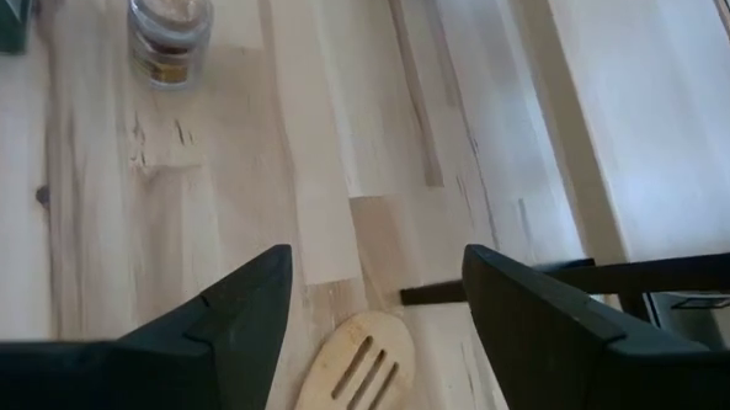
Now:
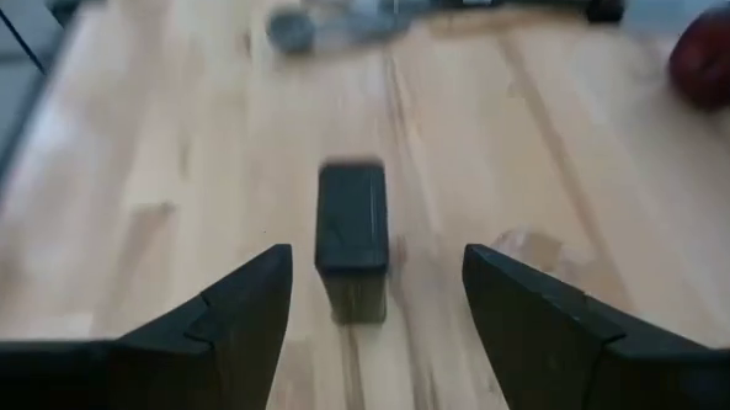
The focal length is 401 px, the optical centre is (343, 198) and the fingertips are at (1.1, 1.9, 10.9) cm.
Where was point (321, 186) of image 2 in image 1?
out of view
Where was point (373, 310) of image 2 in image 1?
[5, 40]
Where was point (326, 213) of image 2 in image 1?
out of view
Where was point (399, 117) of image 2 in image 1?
out of view
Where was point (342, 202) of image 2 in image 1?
out of view
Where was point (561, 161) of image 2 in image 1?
out of view
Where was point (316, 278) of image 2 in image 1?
out of view
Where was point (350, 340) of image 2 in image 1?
out of view
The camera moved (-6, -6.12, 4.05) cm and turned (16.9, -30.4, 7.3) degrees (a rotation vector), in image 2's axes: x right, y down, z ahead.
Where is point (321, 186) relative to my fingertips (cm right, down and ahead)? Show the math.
Same point in image 1: out of view, so can't triangulate
Estimated depth ~ 18.7 cm
Right of the camera = (x - centre x) * depth / focal length = (321 - 343) * 18.7 / 401 = -1.0 cm
Down from the camera = (y - centre y) * depth / focal length = (186 - 198) * 18.7 / 401 = -0.6 cm
Offset = (right, down, depth) - fingertips = (-1.0, -0.6, 18.7) - (1.1, 1.9, 10.9) = (-2.1, -2.5, 7.8) cm
Between the fingers? no
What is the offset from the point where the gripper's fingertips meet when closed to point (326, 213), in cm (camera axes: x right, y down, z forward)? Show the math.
Same point in image 1: out of view, so can't triangulate
Estimated depth ~ 17.9 cm
Right of the camera = (x - centre x) * depth / focal length = (326 - 343) * 17.9 / 401 = -0.8 cm
Down from the camera = (y - centre y) * depth / focal length = (213 - 198) * 17.9 / 401 = 0.7 cm
Offset = (right, down, depth) - fingertips = (-0.8, 0.7, 17.9) - (1.1, 1.9, 10.9) = (-1.9, -1.2, 7.0) cm
Between the fingers? no
